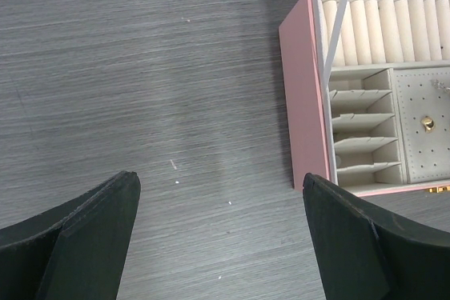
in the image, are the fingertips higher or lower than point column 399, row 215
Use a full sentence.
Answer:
In the image, the fingertips appear higher than point column 399, row 215.
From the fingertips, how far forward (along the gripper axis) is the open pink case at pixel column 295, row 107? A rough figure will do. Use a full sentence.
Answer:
Measured along the approach axis, the fingertips are short of the open pink case at pixel column 295, row 107 by 13 cm.
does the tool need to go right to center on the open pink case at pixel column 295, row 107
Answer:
Yes
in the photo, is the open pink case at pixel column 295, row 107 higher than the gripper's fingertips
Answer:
Yes.
